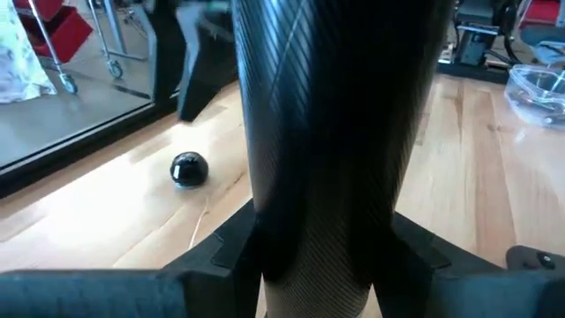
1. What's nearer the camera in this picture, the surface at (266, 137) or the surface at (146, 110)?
the surface at (266, 137)
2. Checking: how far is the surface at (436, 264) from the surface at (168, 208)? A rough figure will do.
9 in
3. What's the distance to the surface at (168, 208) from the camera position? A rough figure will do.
10 in
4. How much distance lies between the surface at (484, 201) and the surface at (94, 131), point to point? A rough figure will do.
16 in
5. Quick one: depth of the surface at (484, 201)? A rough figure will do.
11 in
